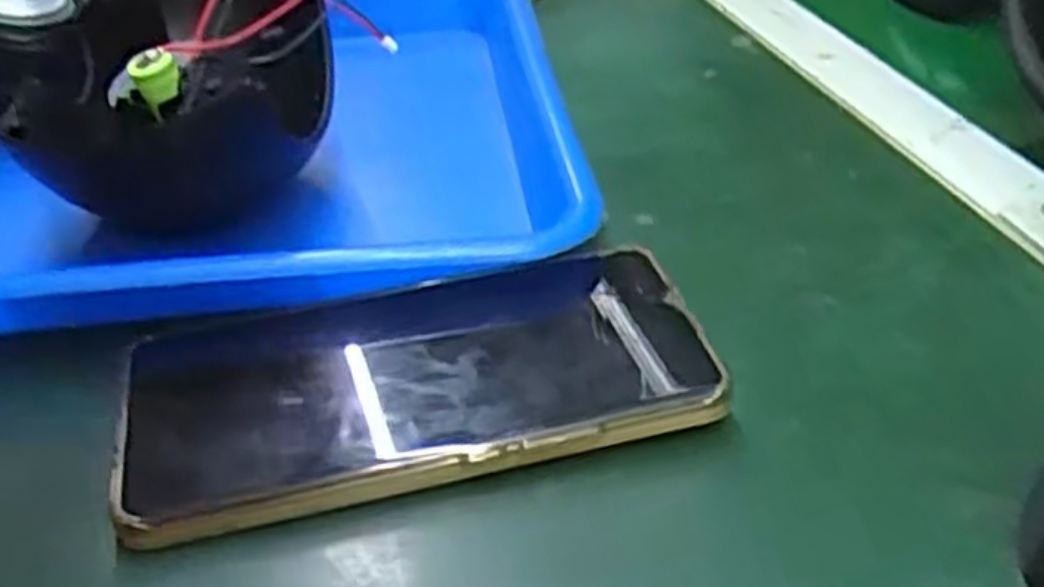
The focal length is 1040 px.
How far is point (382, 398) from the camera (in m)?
0.289
